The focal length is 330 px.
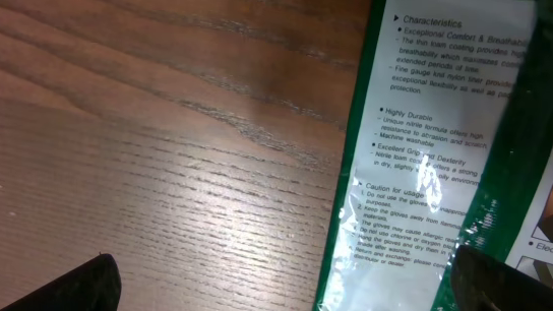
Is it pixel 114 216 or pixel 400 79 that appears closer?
pixel 400 79

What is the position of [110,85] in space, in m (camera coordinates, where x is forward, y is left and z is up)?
(0.157, 0.079, 0.033)

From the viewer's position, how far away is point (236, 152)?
0.16m

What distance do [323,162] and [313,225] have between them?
33 mm

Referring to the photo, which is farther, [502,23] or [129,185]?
[129,185]

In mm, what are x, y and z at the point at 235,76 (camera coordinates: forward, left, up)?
(148, 18, 35)

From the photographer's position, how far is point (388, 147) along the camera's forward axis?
13.9cm

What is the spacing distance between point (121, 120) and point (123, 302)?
11.2cm

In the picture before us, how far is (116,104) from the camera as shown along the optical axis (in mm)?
159

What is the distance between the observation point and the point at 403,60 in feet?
0.42

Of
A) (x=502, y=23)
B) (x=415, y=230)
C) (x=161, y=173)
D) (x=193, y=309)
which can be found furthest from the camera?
(x=193, y=309)

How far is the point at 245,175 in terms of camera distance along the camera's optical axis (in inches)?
6.34

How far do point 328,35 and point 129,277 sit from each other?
0.17 meters

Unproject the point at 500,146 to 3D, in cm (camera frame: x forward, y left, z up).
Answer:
(12.7, -8.7, 0.3)

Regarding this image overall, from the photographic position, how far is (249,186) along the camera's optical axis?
6.41 inches

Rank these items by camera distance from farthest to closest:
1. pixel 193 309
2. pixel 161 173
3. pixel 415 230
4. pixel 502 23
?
pixel 193 309, pixel 161 173, pixel 415 230, pixel 502 23

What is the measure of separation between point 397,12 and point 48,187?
7.58 inches

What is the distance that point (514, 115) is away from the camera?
123 mm

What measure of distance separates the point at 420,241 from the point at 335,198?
0.136 ft

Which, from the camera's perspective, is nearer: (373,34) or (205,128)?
(373,34)

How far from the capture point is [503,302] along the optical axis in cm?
7.3

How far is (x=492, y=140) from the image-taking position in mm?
127

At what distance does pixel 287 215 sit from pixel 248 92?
2.48 inches
